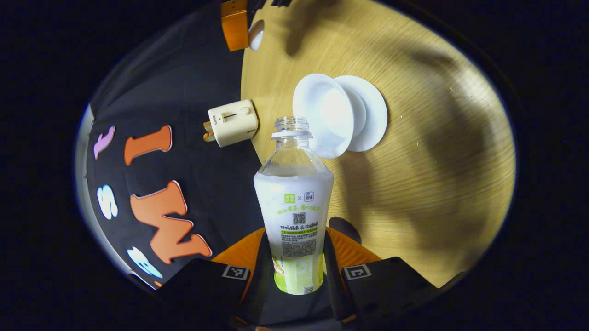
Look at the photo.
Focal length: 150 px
measured depth of the spot at (298, 178):
3 in.
estimated depth of the spot at (230, 225):
19 in.
camera proximity the spot at (378, 73) vs the spot at (276, 104):
The spot at (378, 73).
measured depth of the spot at (272, 236):
4 in.
more remote of the spot at (233, 92) and the spot at (302, 179):
The spot at (233, 92).
